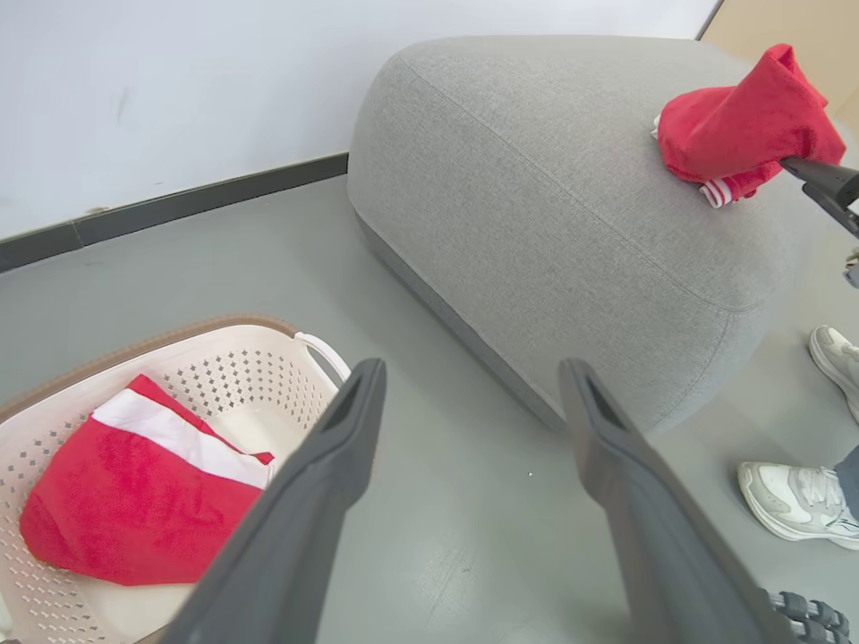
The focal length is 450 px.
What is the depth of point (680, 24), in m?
1.565
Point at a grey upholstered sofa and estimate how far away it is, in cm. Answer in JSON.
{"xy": [537, 206], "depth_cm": 45.4}
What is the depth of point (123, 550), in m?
0.374
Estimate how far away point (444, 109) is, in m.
0.496
